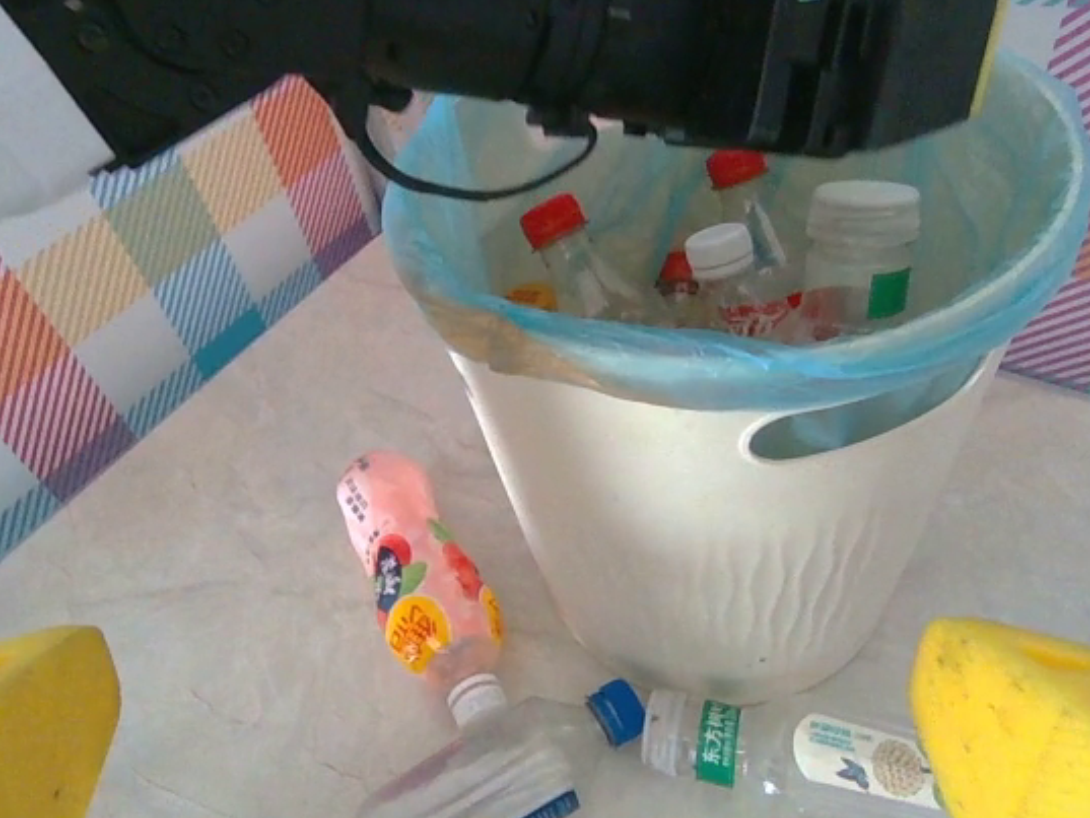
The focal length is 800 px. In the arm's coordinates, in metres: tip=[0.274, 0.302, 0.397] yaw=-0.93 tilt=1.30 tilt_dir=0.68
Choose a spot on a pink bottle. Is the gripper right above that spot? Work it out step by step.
Pink bottle: at (419, 577)
Going straight down, the gripper lands: below the image
Gap right in the image ≈ -0.104 m
Gap up in the image ≈ 0.222 m
Image right, in the arm's axes = (cos(yaw), sin(yaw)) = (cos(-0.93), sin(-0.93)) = (0.598, -0.802)
Image up, in the arm's axes = (-sin(yaw), cos(yaw)) = (0.802, 0.598)
Move = gap right · image right + gap up · image up = -0.104 · (0.598, -0.802) + 0.222 · (0.802, 0.598) = (0.116, 0.216) m
Goal = tip + move = (0.274, 0.302) + (0.116, 0.216) = (0.390, 0.518) m
Distance to move = √(0.116² + 0.216²) = 0.245 m
Lined up (within 0.02 m)? 0.245 ≥ 0.02, so no
